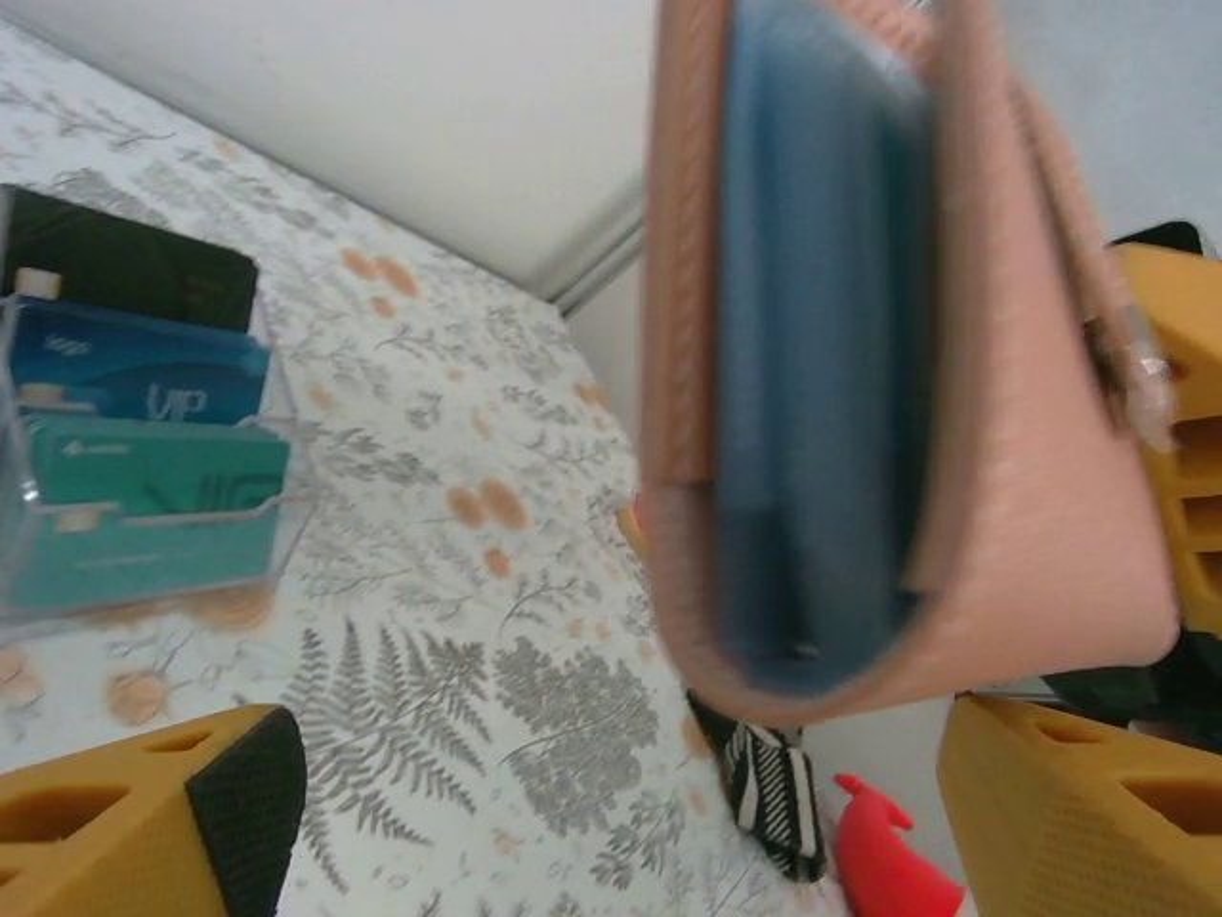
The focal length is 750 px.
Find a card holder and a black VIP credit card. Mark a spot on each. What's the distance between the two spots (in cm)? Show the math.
Card holder: at (125, 511), depth ≈ 23.9 cm
Black VIP credit card: at (73, 253), depth ≈ 24.1 cm
Offset in the image plane ≈ 8.5 cm
Depth offset = 24.1 − 23.9 = 0.2 cm
Total distance = √(offset in the image plane² + depth offset²) = √(8.5² + 0.2²) = 8.5 cm
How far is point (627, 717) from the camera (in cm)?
45.6
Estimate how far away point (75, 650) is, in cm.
23.5
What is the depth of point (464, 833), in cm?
31.1
